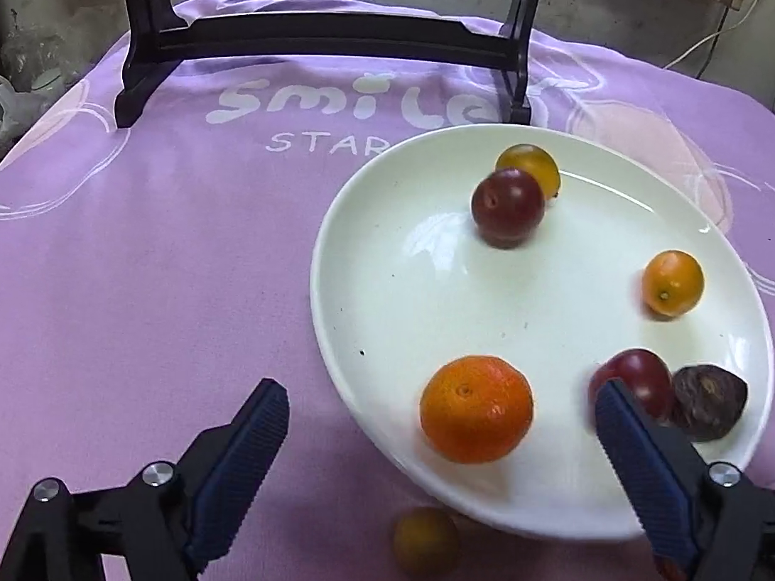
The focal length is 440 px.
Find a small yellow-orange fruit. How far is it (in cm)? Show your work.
Position in the image: (529, 166)
Edges: (505, 151), (560, 184)
Apparent size = √((560 - 505)² + (184 - 151)²) = 64 px
Actual size ≈ 4.0 cm
Depth = focal length × actual size / apparent size = 440 × 4.0 / 64 = 27.5 cm
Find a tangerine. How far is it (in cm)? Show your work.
Position in the image: (474, 408)
Edges: (418, 410), (533, 410)
Apparent size = 533 - 418 = 115 px
Actual size ≈ 4.3 cm
Depth = focal length × actual size / apparent size = 440 × 4.3 / 115 = 16.5 cm
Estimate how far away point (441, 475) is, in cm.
14.3
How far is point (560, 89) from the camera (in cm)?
38.1
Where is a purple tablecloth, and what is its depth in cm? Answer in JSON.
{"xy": [126, 265], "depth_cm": 20.5}
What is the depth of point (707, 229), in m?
0.25
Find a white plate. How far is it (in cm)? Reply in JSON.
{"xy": [376, 313], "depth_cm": 20.8}
